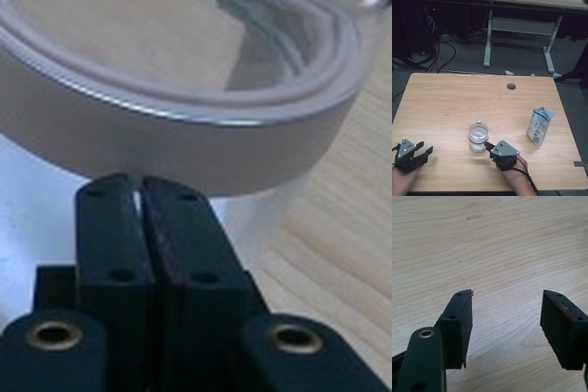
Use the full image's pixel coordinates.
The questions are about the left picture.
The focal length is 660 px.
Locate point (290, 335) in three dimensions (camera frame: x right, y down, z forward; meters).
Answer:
(0.010, 0.016, 0.076)

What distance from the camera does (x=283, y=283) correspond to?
0.21m

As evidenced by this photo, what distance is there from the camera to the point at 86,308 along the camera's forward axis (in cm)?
7.8

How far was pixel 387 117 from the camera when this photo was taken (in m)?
0.29

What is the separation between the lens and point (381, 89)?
304 mm

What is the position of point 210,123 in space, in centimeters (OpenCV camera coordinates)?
(0.2, -1.2, 10.9)

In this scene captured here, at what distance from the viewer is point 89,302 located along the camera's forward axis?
0.08 metres

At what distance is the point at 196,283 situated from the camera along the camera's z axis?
78 mm

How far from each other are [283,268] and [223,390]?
134 millimetres

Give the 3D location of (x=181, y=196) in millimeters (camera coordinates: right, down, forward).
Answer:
(-3, 0, 104)

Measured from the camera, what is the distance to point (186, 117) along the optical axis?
108 millimetres

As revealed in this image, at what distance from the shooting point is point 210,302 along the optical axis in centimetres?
7.8

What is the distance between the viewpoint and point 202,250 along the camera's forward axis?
87 mm
